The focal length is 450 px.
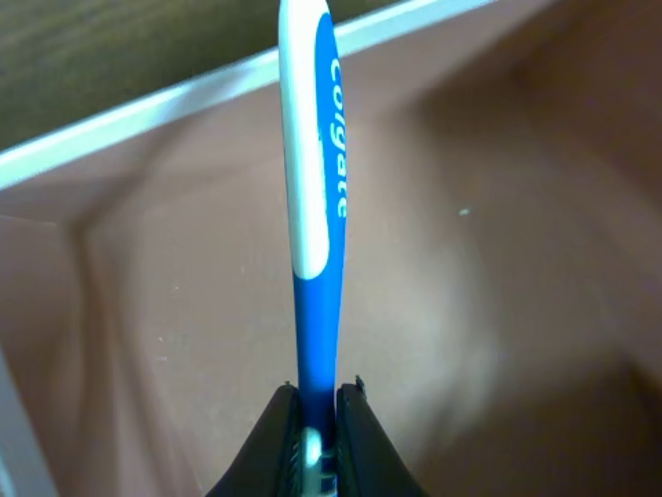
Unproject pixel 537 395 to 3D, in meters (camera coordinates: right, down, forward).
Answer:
(0.089, 0.063, 0.193)

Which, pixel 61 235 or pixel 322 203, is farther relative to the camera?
pixel 61 235

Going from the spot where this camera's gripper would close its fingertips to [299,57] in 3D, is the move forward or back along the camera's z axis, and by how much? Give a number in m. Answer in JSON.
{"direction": "back", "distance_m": 0.025}

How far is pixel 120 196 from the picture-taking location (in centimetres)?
15.3

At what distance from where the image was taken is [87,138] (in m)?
0.098

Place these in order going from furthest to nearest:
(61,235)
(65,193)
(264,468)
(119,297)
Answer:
(119,297) > (61,235) > (65,193) > (264,468)

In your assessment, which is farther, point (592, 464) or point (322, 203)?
point (592, 464)

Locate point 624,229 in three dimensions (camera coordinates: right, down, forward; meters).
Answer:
(0.111, -0.007, 0.170)

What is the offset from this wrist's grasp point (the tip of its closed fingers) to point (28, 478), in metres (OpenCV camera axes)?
(-0.064, 0.017, 0.001)

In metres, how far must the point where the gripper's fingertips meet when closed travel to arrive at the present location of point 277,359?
0.095

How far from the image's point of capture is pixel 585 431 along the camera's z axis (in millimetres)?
194

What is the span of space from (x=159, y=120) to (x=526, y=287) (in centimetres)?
16.2

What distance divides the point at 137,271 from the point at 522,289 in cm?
16.4

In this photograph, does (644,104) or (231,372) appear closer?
(644,104)

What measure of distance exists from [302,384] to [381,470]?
0.091ft

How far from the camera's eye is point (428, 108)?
0.636 ft

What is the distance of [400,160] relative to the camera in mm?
193

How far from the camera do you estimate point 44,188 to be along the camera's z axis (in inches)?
4.42

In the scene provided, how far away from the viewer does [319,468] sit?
3.33 inches

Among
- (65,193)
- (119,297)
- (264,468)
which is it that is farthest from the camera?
(119,297)

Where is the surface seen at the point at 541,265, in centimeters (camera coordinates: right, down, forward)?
(9.1, 0.7, 19.5)

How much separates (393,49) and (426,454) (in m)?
0.159

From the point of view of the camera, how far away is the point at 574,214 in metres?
0.195

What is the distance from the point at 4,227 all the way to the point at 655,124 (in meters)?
0.189

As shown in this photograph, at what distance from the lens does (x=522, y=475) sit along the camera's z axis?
192mm

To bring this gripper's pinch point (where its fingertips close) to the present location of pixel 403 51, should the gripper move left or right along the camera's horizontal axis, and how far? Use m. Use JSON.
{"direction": "right", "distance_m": 0.022}

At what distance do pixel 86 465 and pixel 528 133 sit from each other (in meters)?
0.205
